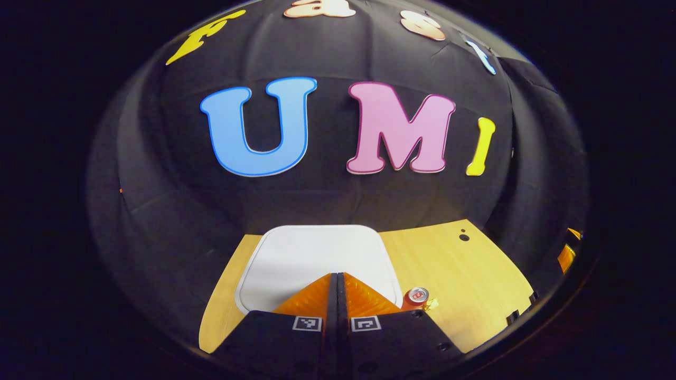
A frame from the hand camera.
**Question:** Say the depth of the can near (417, 297). Answer in a sentence.
**Answer:** Looking through the camera, the can near (417, 297) is about 30.6 centimeters away.

**Question:** Who's farther from the camera here, the garbage bin near (317, 258) or the spot at pixel (288, 281)? Answer in a sentence.
**Answer:** Seen from the camera, of the garbage bin near (317, 258) and the spot at pixel (288, 281) the further one is the garbage bin near (317, 258).

**Question:** What's the camera's distance to the spot at pixel (373, 248)? Answer in a sentence.
**Answer:** The spot at pixel (373, 248) has a depth from the camera of 25.7 centimeters.

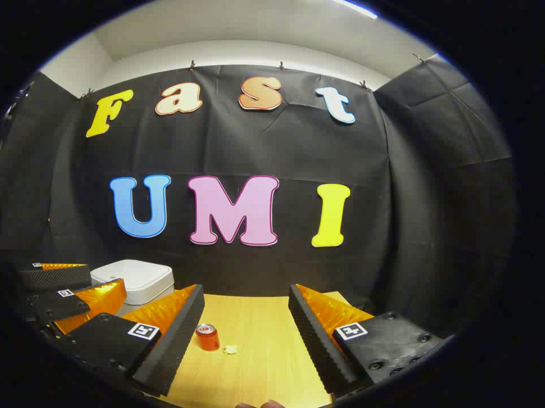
**Question:** Say the depth of the spot at pixel (279, 298). Answer in a sentence.
**Answer:** Looking through the camera, the spot at pixel (279, 298) is about 76.9 centimeters away.

**Question:** Who's farther from the camera here, the spot at pixel (284, 227) or the bin near (134, 280)? Answer in a sentence.
**Answer:** Seen from the camera, of the spot at pixel (284, 227) and the bin near (134, 280) the further one is the spot at pixel (284, 227).

**Question:** What's the camera's distance to the spot at pixel (320, 259)? Answer in a sentence.
**Answer:** The spot at pixel (320, 259) has a depth from the camera of 77.8 centimeters.

